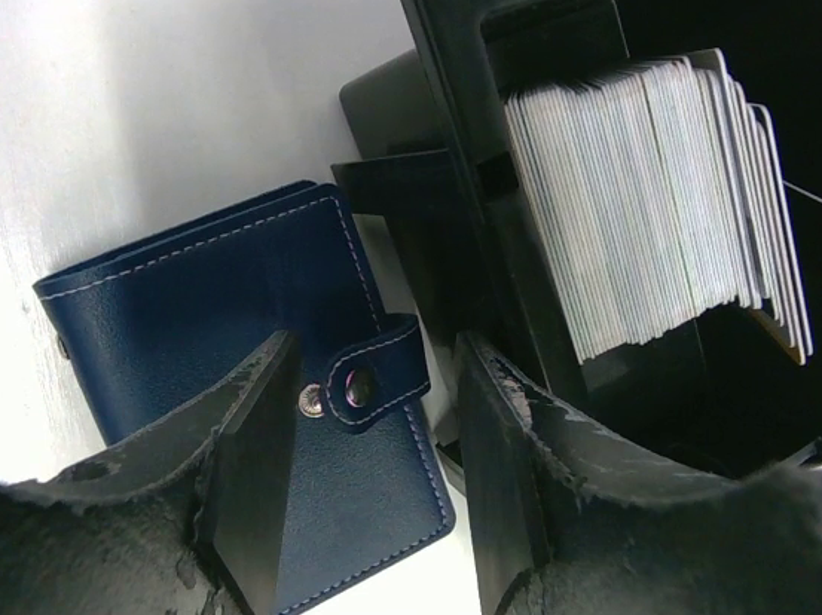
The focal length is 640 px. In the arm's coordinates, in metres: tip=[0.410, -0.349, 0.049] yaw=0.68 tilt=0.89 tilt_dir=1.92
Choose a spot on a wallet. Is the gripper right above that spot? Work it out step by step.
Wallet: at (162, 309)
Going straight down, the gripper lands at: (355, 333)
Offset right in the image ≈ -0.046 m
Offset up in the image ≈ 0.008 m
Image right, in the arm's axes = (cos(yaw), sin(yaw)) = (cos(0.68), sin(0.68)) = (0.778, 0.629)
Image up, in the arm's axes = (-sin(yaw), cos(yaw)) = (-0.629, 0.778)
Move = offset right · image right + offset up · image up = -0.046 · (0.778, 0.629) + 0.008 · (-0.629, 0.778) = (-0.041, -0.023) m
New position = tip + move = (0.410, -0.349) + (-0.041, -0.023) = (0.369, -0.372) m
Distance to move = √((-0.041)² + (-0.023)²) = 0.047 m
Lined up (within 0.02 m)? 0.047 ≥ 0.02, so no
